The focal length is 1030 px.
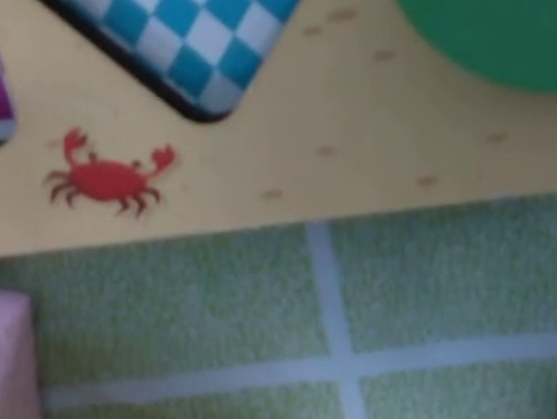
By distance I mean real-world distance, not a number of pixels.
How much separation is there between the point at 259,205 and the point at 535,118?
0.104ft

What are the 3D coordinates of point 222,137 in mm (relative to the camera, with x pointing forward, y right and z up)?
(114, -6, 8)

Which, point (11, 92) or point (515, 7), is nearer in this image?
point (515, 7)

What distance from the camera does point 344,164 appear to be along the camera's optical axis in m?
0.11

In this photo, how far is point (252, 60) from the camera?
115 mm

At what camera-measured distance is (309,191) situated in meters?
0.11

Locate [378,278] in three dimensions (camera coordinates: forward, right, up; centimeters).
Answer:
(12.4, 1.2, -0.8)

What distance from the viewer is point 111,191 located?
0.12 meters

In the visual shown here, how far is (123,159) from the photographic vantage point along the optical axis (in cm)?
11.7

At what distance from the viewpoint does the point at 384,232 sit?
0.12 m

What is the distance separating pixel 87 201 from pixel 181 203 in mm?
11

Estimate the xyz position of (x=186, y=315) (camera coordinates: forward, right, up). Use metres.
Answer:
(0.129, -0.011, -0.013)

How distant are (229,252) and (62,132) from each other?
2.4 cm

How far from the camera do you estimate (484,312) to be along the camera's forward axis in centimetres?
12.3

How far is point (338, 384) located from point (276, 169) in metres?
0.03

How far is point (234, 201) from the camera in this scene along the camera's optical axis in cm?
11.6

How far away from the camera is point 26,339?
12.9 centimetres

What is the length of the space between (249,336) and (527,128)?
0.144ft

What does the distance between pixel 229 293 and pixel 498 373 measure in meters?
0.03

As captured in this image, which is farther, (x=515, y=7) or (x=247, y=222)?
(x=247, y=222)

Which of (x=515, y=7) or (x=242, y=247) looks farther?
(x=242, y=247)
